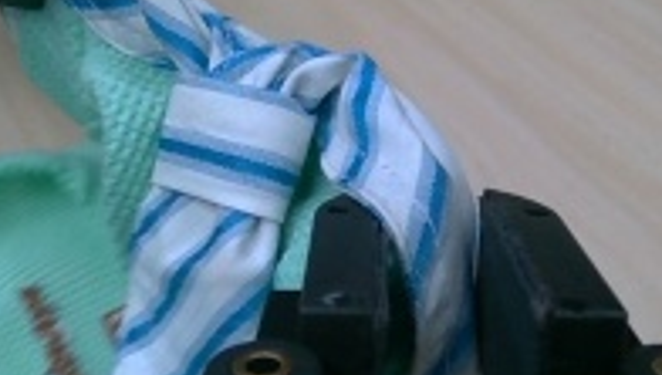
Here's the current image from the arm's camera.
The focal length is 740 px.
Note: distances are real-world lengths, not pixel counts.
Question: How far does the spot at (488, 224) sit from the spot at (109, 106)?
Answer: 6.4cm.

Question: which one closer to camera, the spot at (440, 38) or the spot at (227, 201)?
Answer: The spot at (227, 201).

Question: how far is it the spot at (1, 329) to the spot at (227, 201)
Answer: 11.3cm.

